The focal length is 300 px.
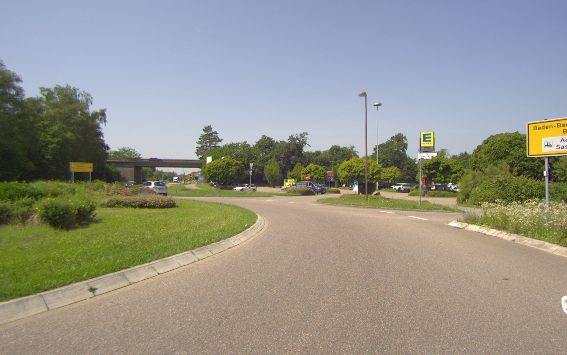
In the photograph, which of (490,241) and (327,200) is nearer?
(490,241)

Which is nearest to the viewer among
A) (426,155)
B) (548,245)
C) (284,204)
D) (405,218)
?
(548,245)

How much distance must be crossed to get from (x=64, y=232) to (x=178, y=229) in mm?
2490

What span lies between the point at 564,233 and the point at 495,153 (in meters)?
17.8

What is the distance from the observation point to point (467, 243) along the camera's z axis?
23.6ft

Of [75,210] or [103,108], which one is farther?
[103,108]

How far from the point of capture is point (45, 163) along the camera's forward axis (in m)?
52.0

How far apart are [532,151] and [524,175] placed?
42.2ft

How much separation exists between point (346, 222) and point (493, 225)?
15.5 ft

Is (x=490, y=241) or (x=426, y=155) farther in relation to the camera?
(x=426, y=155)

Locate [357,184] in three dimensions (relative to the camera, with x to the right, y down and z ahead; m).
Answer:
(8.27, 0.74, 33.25)

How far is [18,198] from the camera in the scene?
8346mm

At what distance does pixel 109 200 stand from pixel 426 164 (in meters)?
36.8

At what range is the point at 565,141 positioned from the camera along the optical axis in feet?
29.8

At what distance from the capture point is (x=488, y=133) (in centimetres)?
2456

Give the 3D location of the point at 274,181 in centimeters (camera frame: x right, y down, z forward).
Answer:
(-212, 93, 7510)

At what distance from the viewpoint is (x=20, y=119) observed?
45.0 m

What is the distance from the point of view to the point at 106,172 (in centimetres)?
7868

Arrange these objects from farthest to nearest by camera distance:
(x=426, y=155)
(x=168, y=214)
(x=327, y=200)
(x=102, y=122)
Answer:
(x=102, y=122) → (x=426, y=155) → (x=327, y=200) → (x=168, y=214)

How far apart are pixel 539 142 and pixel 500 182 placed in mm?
11775

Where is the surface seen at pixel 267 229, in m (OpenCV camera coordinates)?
(-0.50, 1.51, 9.12)

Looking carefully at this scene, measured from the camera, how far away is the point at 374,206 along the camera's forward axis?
1836cm

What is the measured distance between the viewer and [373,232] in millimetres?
8484
